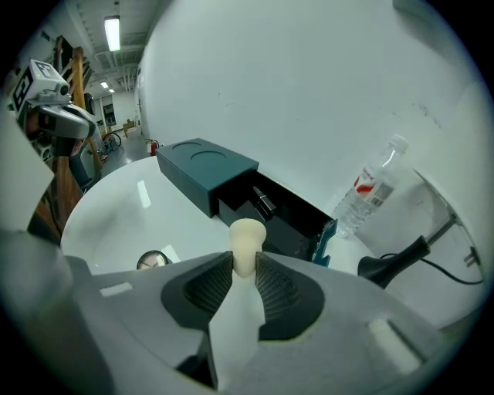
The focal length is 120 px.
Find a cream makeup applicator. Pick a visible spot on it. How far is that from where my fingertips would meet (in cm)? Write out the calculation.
Where the fingertips would meet: at (238, 249), depth ≈ 10.7 cm
Cream makeup applicator: at (247, 235), depth ≈ 11.9 cm
Forward = object depth − fingertip depth = 11.9 − 10.7 = 1.2 cm
Right of the fingertips ≈ 0.9 cm
Down from the fingertips ≈ -1.0 cm
Straight-line distance = √(forward² + right² + down²) = √(1.2² + 0.9² + (-1.0)²) = 1.8 cm
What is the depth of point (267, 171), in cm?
35.5
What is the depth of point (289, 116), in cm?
24.1
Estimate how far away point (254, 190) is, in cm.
26.2
